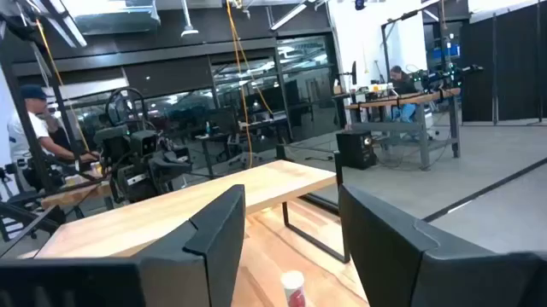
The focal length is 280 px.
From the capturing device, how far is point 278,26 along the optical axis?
477.3cm

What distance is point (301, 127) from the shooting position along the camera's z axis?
197.46 inches

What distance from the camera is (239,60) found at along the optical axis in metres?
4.648

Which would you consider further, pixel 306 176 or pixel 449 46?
pixel 449 46

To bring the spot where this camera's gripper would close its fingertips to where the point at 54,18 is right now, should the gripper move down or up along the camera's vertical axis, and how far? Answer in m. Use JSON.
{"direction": "up", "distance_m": 1.375}

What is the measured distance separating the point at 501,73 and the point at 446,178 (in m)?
2.598

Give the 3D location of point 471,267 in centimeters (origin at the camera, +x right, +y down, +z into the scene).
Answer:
(3.5, 2.0, 4.7)

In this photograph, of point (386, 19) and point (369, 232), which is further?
point (386, 19)

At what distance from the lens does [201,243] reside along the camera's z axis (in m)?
0.062

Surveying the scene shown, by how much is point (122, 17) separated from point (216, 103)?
1.726 metres

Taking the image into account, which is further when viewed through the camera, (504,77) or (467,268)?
(504,77)

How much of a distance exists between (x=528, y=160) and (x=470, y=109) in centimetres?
189.4

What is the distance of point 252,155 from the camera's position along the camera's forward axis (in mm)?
4695

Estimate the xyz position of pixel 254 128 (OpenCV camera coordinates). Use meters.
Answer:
(-0.280, -0.373, 4.594)

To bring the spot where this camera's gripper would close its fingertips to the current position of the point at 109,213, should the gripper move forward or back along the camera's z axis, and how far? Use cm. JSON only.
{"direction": "forward", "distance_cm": 33.3}

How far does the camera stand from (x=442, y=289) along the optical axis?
0.177 ft

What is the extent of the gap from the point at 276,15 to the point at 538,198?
422.9 cm

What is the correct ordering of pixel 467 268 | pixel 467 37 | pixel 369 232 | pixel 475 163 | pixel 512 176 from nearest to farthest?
pixel 467 268 < pixel 369 232 < pixel 512 176 < pixel 475 163 < pixel 467 37

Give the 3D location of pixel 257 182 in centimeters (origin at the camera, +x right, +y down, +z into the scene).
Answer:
(-2.2, 5.1, 45.6)

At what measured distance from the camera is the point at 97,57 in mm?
4019

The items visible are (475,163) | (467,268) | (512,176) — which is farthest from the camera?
(475,163)

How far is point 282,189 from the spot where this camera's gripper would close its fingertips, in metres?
0.285

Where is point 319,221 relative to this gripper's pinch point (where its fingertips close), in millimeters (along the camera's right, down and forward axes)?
(92, 131, 482)

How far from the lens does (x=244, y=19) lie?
15.154 feet

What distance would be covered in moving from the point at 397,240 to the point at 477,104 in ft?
17.747

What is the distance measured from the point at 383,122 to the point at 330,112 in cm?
162.0

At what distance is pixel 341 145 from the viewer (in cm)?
379.1
